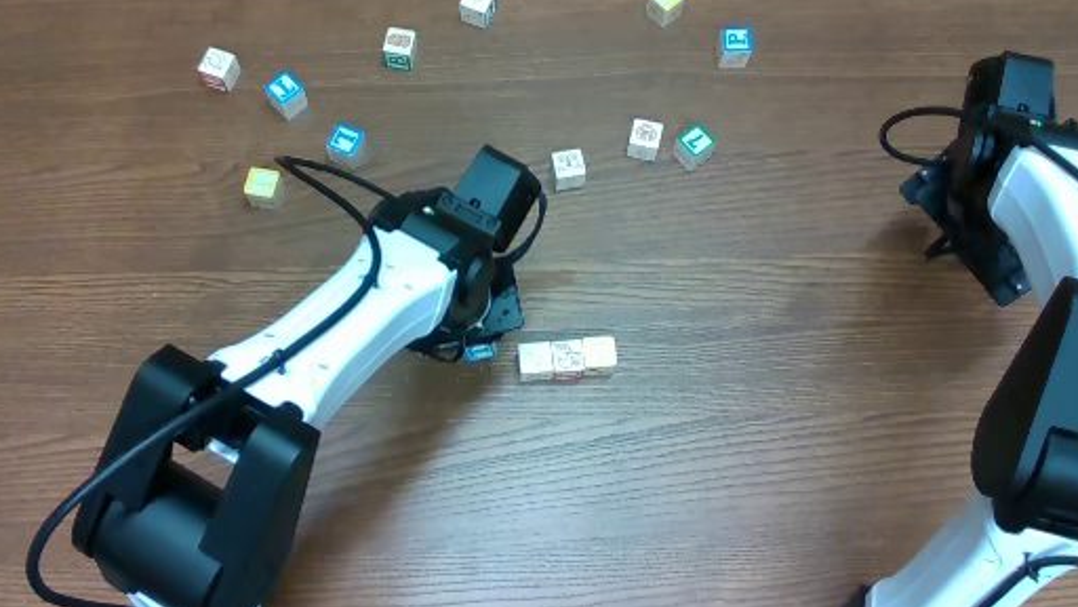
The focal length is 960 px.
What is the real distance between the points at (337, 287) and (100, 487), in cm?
16.4
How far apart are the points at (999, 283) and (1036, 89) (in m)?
0.184
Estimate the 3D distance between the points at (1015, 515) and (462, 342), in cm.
42.3
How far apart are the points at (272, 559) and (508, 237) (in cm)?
31.5
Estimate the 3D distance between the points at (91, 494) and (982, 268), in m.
0.712
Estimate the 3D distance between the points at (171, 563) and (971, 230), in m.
0.651
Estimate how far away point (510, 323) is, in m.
0.793
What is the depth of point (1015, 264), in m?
0.805
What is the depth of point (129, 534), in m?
0.468
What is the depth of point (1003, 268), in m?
0.808
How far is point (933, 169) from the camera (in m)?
0.866
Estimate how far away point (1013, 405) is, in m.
0.515
